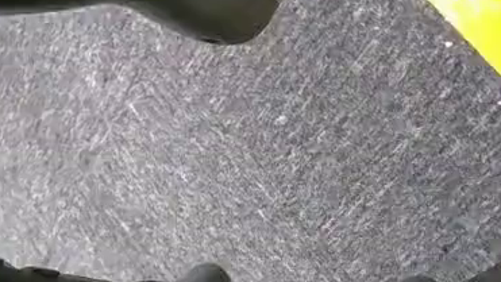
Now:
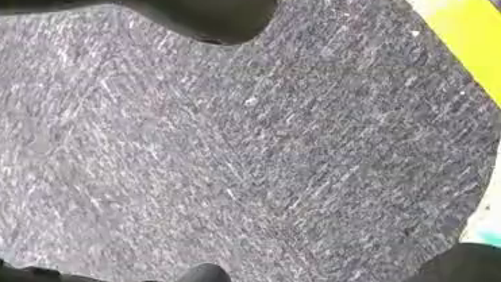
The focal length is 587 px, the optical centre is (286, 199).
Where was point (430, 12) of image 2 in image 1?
[462, 22]
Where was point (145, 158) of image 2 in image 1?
[174, 180]
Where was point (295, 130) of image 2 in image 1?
[326, 147]
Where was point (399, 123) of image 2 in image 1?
[434, 136]
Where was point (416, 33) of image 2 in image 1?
[449, 43]
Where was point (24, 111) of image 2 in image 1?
[54, 137]
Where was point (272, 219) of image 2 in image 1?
[305, 239]
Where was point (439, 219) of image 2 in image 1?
[479, 234]
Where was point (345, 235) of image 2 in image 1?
[380, 254]
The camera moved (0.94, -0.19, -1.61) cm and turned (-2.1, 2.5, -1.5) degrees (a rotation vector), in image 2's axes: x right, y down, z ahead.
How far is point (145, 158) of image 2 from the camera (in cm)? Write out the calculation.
Same point in image 1: (174, 180)
Lens distortion: small
With the camera's turn undone = (174, 180) rotated by (2.1, -2.5, 1.5) degrees = (148, 155)
Disparity in x = 148 - 145 = 3 px, too small to triangulate
Depth ≈ 92.3 cm
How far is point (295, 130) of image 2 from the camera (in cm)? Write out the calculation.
Same point in image 1: (326, 147)
Lens distortion: small
With the camera's turn undone = (326, 147) rotated by (2.1, -2.5, 1.5) degrees = (302, 126)
Disparity in x = 302 - 295 = 7 px, too small to triangulate
Depth ≈ 76.6 cm
